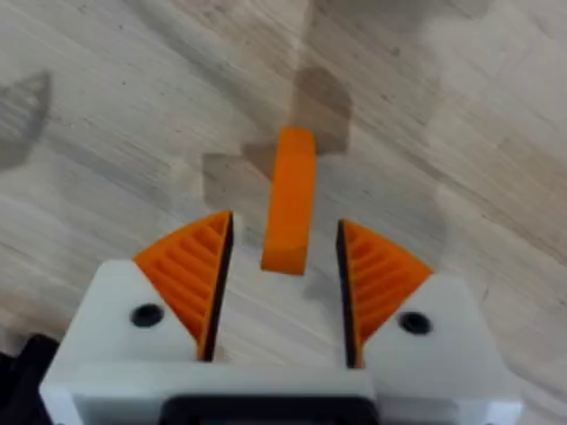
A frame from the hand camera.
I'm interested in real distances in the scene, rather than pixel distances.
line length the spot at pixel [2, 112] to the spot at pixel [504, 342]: 37 cm
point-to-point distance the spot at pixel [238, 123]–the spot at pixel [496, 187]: 16 cm
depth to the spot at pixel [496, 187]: 26 cm
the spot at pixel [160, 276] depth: 17 cm
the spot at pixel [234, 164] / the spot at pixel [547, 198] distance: 19 cm
